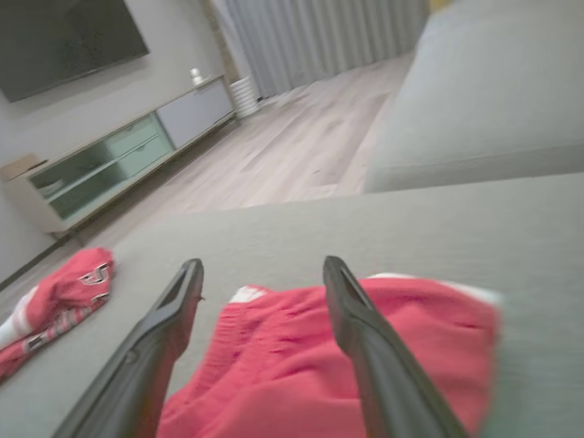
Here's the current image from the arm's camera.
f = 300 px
**Question:** What's the distance to the shorts near (271,364) from the camera position, in inches? No need to be exact. Tell me briefly.
**Answer:** The camera is 6 inches from the shorts near (271,364).

**Question:** Now determine: the point at (247,362) or the point at (249,42), which is farther from the camera? Tell me briefly.
**Answer:** The point at (249,42).

**Question:** How much distance separates the camera from the point at (70,36), in inches? No need to be exact. Tell me briefly.
**Answer:** It's roughly 75 inches from the lens.

**Question:** For this image, determine the depth of the point at (33,206). (Unit: inches) No need to be exact. Tell me briefly.
**Answer:** It's roughly 61 inches from the lens.

**Question:** Say the depth of the point at (252,382). (Unit: inches) No need to be exact. Tell me briefly.
**Answer:** Depth: 6 inches.

